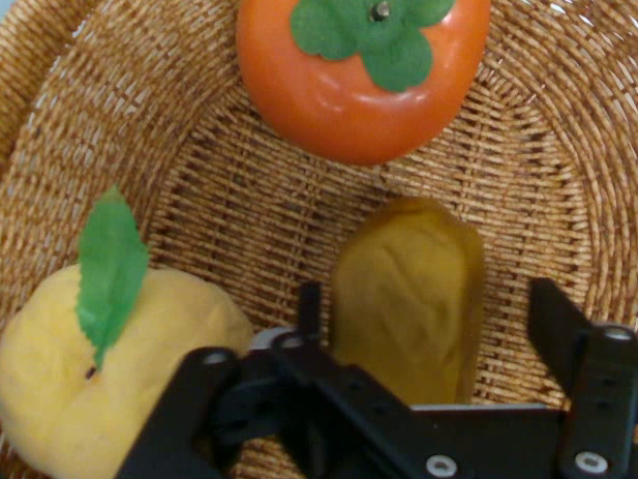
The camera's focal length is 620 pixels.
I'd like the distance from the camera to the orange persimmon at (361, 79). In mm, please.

197 millimetres

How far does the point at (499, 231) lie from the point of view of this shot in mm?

250 millimetres

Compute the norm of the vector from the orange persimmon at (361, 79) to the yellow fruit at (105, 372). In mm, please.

116 millimetres

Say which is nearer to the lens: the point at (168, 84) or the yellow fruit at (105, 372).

the yellow fruit at (105, 372)

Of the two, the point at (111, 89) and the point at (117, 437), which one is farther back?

the point at (111, 89)

